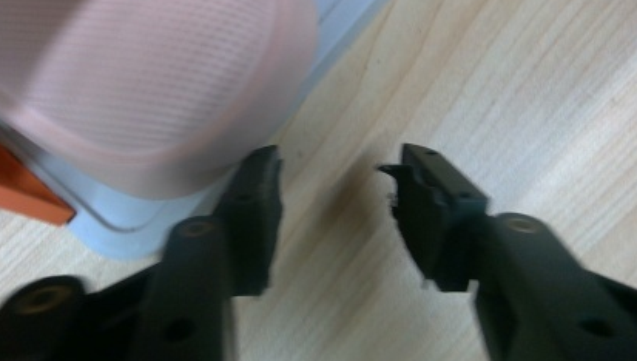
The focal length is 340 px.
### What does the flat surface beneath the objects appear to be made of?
It appears to be made of wood or a wood-look laminate with a visible grain.

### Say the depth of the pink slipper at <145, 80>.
9.2cm

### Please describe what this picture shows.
The picture shows the two black jaws of a gripper above a pale surface, with a pale pink item with a mesh-like texture resting on a flat light blue-grey object at the upper left and part of an orange object at the left edge.

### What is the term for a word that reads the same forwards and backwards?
Such a word is called a palindrome.

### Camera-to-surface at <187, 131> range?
9.5cm

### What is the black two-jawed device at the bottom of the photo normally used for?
It is normally used for grasping and holding objects.

